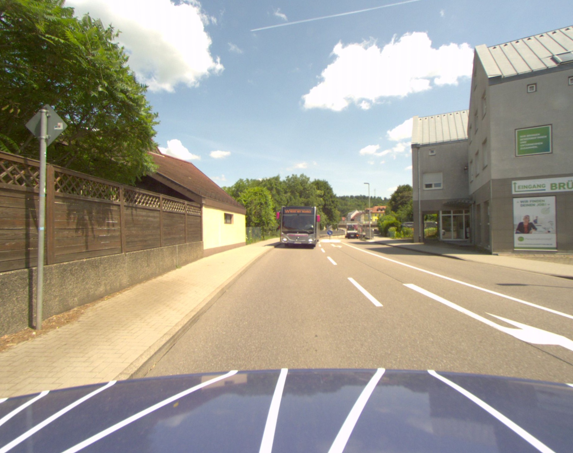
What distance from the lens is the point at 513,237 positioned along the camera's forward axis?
1355 cm

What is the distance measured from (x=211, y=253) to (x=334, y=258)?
6288 mm

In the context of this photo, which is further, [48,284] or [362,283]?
[362,283]

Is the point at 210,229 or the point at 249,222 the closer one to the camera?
the point at 210,229

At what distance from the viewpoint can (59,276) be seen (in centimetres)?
444

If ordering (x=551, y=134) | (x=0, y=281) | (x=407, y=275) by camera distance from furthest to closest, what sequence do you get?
(x=551, y=134)
(x=407, y=275)
(x=0, y=281)

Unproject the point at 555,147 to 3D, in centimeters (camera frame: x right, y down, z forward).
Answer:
(1196, -352, 1285)

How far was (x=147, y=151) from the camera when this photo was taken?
6.36 metres

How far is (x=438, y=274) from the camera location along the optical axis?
9858 mm

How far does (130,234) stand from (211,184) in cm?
1495

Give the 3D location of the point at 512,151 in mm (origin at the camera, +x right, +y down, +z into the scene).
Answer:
(10604, -3497, 13531)

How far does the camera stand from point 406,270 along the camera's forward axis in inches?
429

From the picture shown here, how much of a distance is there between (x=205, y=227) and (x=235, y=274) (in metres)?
4.40

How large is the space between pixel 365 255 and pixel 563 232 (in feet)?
28.8

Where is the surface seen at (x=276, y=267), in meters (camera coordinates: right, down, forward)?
(-0.42, 1.61, 11.27)

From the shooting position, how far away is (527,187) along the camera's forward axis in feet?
43.6

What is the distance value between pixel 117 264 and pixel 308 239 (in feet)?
50.0

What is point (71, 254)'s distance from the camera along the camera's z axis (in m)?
4.81

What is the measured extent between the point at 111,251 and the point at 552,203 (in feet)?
56.2

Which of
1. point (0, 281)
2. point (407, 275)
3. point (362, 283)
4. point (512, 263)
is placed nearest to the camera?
point (0, 281)

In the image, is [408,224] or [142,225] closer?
[142,225]

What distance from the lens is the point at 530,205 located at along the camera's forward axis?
43.4 ft

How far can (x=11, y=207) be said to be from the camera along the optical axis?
3.77 metres
